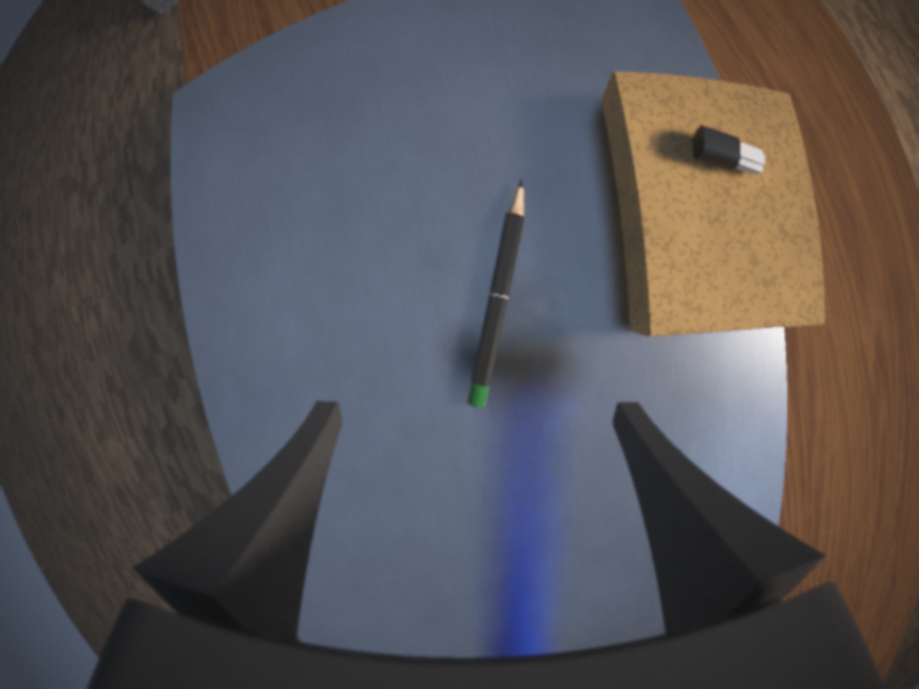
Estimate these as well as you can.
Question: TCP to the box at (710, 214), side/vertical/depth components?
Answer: Right: 11.1 cm / up: 4.8 cm / forward: 8.0 cm.

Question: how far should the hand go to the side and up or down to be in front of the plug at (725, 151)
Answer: Right: 11.4 cm / up: 8.0 cm.

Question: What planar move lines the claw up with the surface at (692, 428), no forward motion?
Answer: Right: 12.7 cm / down: 6.8 cm.

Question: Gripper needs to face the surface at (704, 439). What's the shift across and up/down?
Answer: Right: 13.7 cm / down: 7.5 cm.

